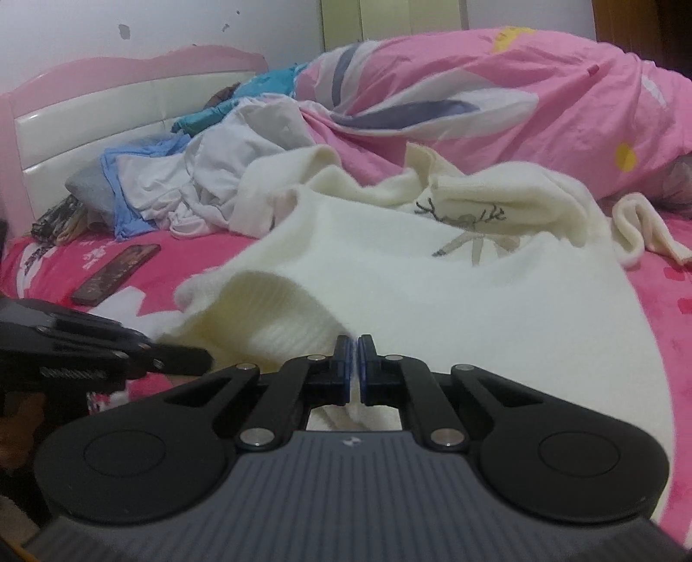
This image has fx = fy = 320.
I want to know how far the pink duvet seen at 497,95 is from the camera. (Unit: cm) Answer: 38.8 cm.
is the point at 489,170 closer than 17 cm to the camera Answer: No.
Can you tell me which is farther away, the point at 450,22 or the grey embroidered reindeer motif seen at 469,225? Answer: The point at 450,22.
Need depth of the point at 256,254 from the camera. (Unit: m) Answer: 0.323 m.
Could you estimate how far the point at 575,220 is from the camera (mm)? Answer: 310 mm.
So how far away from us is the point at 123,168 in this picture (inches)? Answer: 21.3 in.
